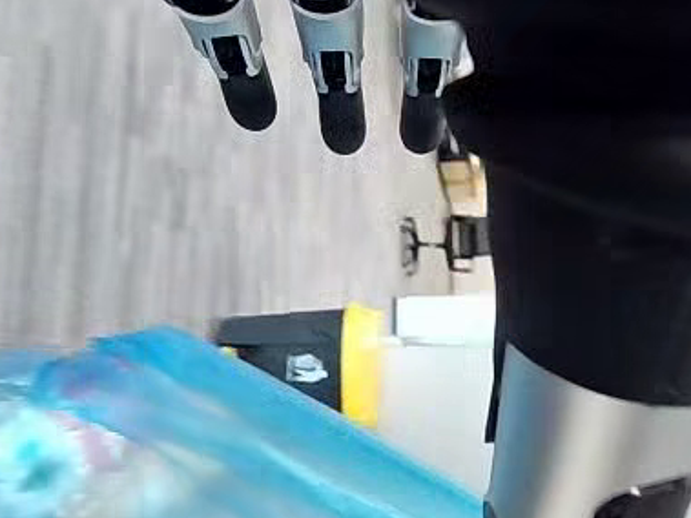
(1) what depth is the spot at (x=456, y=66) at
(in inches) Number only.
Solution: 6.0
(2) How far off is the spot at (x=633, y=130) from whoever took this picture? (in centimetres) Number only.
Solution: 4.8
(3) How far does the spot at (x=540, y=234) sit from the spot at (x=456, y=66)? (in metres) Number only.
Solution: 0.106
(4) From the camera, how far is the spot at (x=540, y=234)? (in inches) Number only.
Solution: 2.3
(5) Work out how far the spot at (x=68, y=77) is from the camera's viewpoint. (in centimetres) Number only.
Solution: 104.2
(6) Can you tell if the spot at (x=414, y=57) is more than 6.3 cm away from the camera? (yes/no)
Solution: yes
